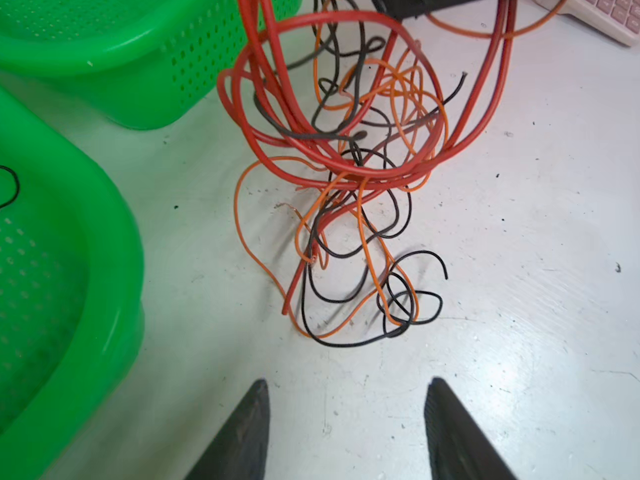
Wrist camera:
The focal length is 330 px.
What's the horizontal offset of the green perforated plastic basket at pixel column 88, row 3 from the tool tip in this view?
22.3 cm left

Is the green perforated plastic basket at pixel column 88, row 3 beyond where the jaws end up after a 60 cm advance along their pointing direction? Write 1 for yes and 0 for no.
0

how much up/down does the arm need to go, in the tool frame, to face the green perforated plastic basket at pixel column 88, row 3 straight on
10.9 cm up

